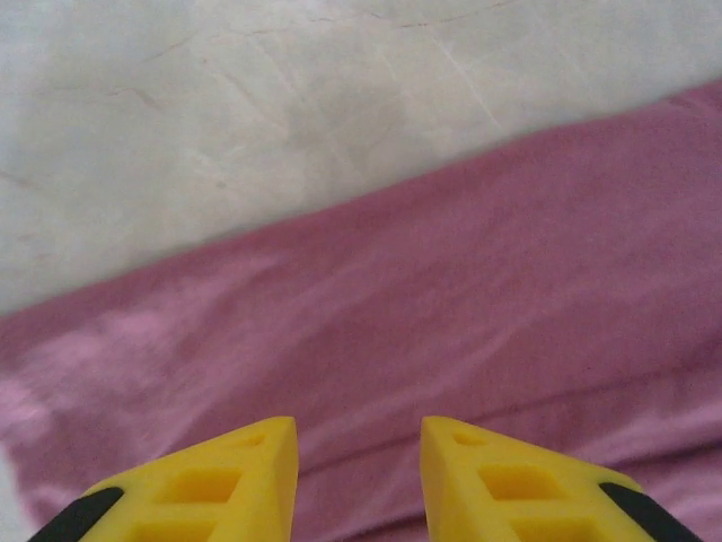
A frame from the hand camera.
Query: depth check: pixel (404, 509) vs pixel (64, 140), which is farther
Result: pixel (404, 509)
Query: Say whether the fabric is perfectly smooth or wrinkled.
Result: The fabric is wrinkled, with some creases running across it.
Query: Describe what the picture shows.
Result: Two yellow gripper fingers are seen at the bottom of the view, over a maroon cloth lying on a pale grey, scratched surface.
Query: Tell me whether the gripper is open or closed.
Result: The gripper is open, with a gap between its two yellow fingers.
